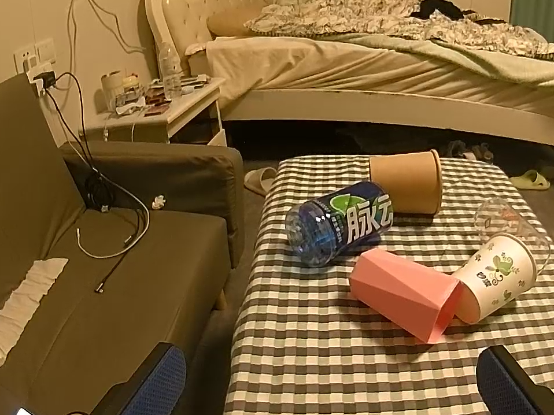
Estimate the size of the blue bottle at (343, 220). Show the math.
Real size ≈ 12.2 cm
Edges: (290, 244), (390, 200)
Size in the image = sqrt((390 - 290)^2 + (244 - 200)^2) = 109 px
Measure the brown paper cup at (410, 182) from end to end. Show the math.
Real size ≈ 8.3 cm
Edges: (374, 182), (441, 182)
Size in the image = 441 - 374 = 67 px
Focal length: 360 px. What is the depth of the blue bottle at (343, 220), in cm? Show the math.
Distance = focal length * real size / size in the image = 360 * 12.2 / 109 = 40.3 cm
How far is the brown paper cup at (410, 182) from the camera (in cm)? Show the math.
Distance = focal length * real size / size in the image = 360 * 8.3 / 67 = 44.6 cm
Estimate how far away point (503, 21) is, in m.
1.679
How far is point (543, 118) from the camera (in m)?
1.283
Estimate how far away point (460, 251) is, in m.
0.414
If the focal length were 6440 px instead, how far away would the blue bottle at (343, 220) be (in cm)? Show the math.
Distance = focal length * real size / size in the image = 6440 * 12.2 / 109 = 720.8 cm
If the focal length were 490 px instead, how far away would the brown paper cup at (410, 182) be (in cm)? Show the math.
Distance = focal length * real size / size in the image = 490 * 8.3 / 67 = 60.7 cm
